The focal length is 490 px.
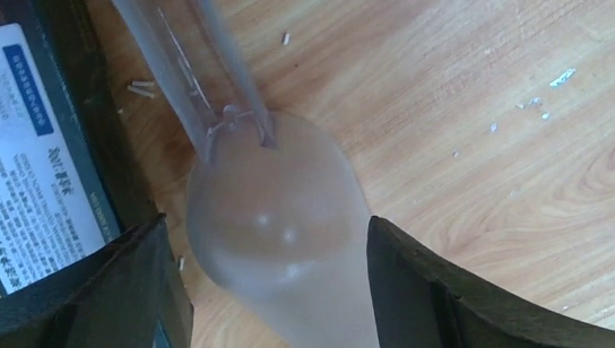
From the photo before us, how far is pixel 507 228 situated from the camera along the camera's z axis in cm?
19.5

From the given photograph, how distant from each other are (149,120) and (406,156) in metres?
0.092

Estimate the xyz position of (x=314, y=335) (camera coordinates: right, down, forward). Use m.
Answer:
(0.003, 0.065, 0.201)

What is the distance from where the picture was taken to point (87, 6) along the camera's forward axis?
14.9 cm

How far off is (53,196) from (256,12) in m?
0.082

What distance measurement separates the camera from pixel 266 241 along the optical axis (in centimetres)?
15.8

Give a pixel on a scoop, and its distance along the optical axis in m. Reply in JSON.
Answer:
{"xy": [282, 217], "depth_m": 0.159}

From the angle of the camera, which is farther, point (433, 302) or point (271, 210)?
point (271, 210)

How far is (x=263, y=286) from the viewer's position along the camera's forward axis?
166 millimetres

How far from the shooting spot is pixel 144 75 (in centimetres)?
15.9

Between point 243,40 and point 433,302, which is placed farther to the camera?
point 243,40

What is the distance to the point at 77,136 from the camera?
0.418 feet

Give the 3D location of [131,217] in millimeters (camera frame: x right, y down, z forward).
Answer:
(-56, 14, 151)

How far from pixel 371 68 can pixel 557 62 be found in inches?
2.45

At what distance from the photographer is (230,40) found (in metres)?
0.157

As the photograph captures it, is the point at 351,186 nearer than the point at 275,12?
No

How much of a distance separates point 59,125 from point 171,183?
5.6 cm

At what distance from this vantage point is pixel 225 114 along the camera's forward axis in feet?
0.546
